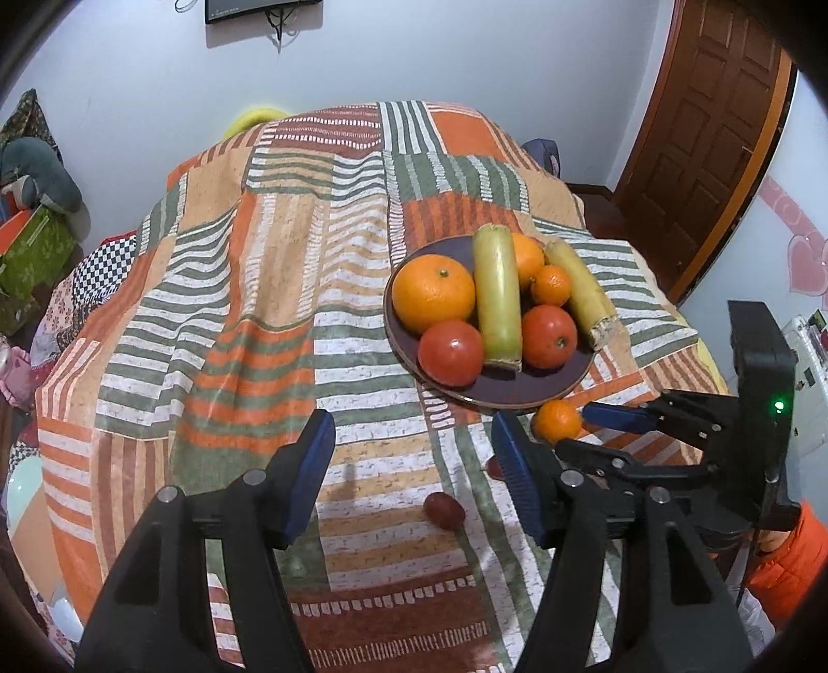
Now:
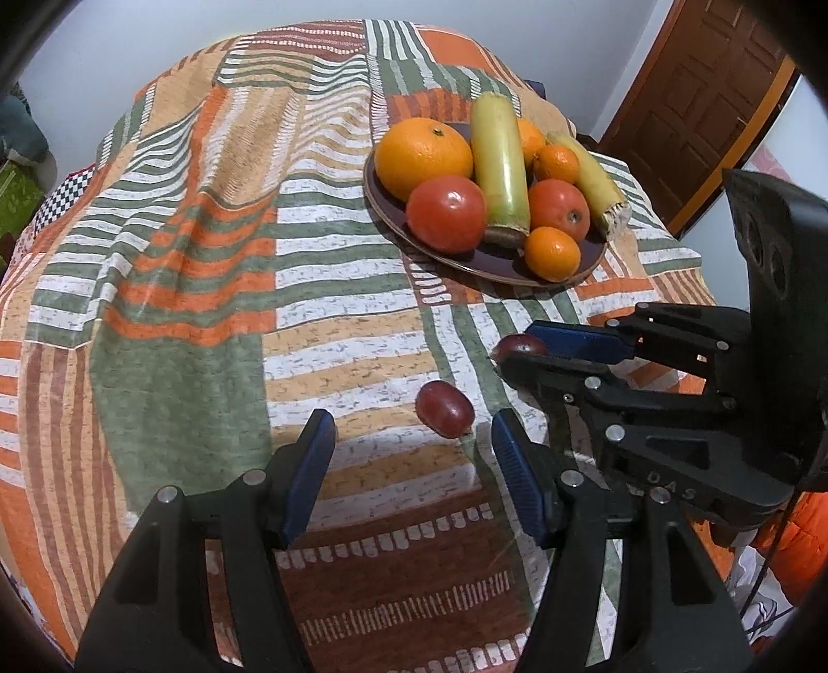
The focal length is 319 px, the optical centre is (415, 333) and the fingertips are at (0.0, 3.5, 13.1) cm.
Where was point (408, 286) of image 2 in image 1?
[420, 413]
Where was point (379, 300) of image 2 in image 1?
[397, 426]
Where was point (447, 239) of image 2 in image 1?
[450, 378]
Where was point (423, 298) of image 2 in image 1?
[432, 423]
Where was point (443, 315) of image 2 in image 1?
[447, 436]
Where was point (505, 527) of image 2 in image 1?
[484, 592]
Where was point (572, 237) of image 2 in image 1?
[560, 360]
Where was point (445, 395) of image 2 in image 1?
[445, 501]
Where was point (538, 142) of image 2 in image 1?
[535, 262]
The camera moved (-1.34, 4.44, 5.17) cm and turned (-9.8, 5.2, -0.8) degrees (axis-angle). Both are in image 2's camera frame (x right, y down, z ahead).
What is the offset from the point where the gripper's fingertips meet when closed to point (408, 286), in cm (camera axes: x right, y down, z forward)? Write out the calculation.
In image 1: (420, 413)
Lens distortion: small
Without the rotation = (420, 413) rotated by (9.8, -5.2, 0.8) degrees = (390, 357)
Disparity in y = 357 − 286 = 71 px
Pixels from centre = 357 − 333 = 24 px
Depth = (focal length × move down − pixels from centre × move ahead) ÷ disparity = (319 × 4.44 − 24 × 5.17) ÷ 71 = (1416.36 − 124.08) ÷ 71 = 1292.28 ÷ 71 = 18.2 cm
Right of the camera = (x − centre x) × depth ÷ focal length = (408 − 415) × 18.2 ÷ 319 = -0.4 cm
Down from the camera = (y − centre y) × depth ÷ focal length = (286 − 333) × 18.2 ÷ 319 = -2.7 cm
From the fingertips = (right, down, depth) − fingertips = (-0.4, -2.7, 18.2) − (0.0, 3.5, 13.1) = (-0.4, -6.2, 5.1) cm
Between the fingers? no
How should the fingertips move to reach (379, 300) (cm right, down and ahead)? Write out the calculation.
In image 1: (397, 426)
Lens distortion: small
Without the rotation = (397, 426) rotated by (9.8, -5.2, 0.8) degrees = (368, 369)
Disparity in y = 369 − 300 = 69 px
Pixels from centre = 369 − 333 = 36 px
Depth = (focal length × move down − pixels from centre × move ahead) ÷ disparity = (319 × 4.44 − 36 × 5.17) ÷ 69 = (1416.36 − 186.12) ÷ 69 = 1230.24 ÷ 69 = 17.8 cm
Right of the camera = (x − centre x) × depth ÷ focal length = (379 − 415) × 17.8 ÷ 319 = -2.0 cm
Down from the camera = (y − centre y) × depth ÷ focal length = (300 − 333) × 17.8 ÷ 319 = -1.8 cm
From the fingertips = (right, down, depth) − fingertips = (-2.0, -1.8, 17.8) − (0.0, 3.5, 13.1) = (-2.0, -5.3, 4.7) cm
Between the fingers? no
